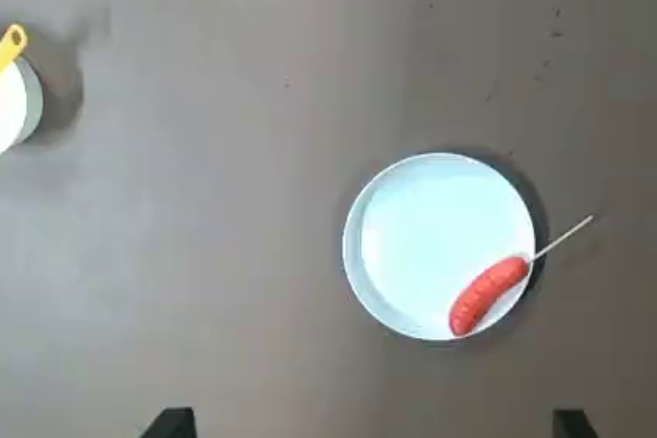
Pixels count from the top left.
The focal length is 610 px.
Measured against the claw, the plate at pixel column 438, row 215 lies right.
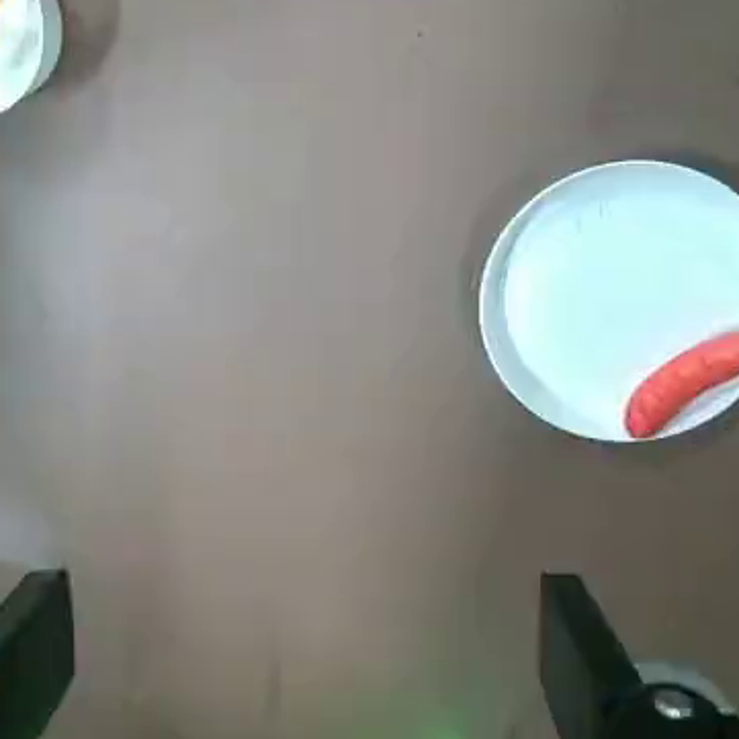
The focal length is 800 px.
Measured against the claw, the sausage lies right.
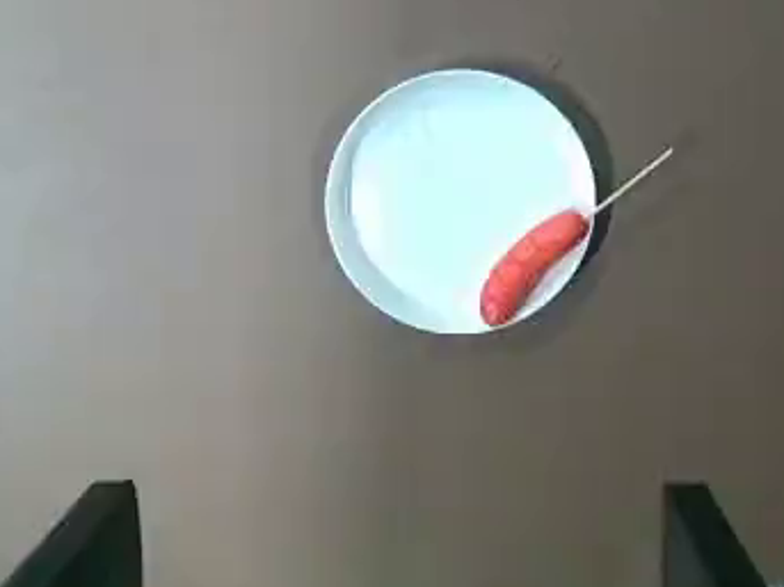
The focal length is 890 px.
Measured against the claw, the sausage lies right.
